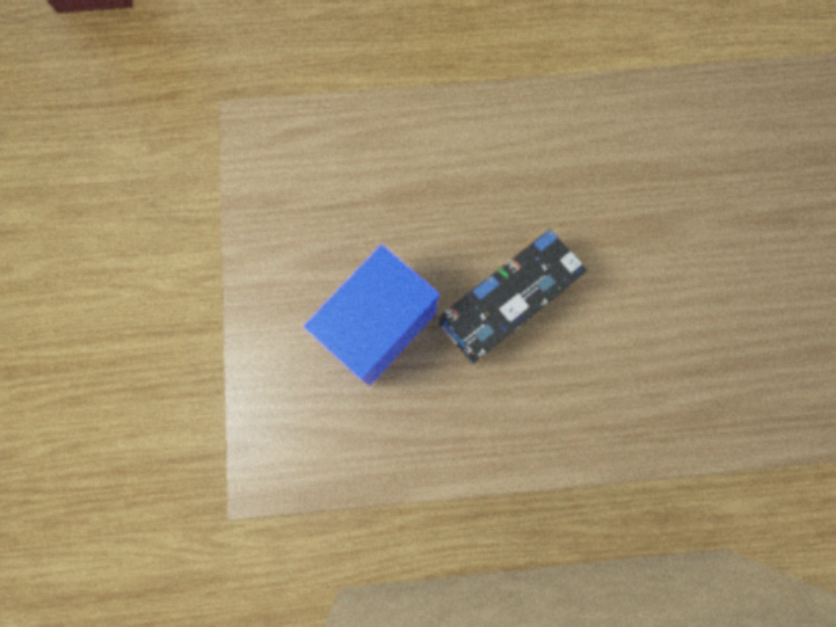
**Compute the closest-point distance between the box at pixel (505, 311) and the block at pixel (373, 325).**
1.0 cm

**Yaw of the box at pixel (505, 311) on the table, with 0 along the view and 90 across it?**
49 degrees

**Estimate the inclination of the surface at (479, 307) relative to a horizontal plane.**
0 degrees

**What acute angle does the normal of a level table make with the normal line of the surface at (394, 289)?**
0 degrees

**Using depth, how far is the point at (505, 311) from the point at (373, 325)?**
14.8 cm

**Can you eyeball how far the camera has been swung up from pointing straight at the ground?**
11 degrees

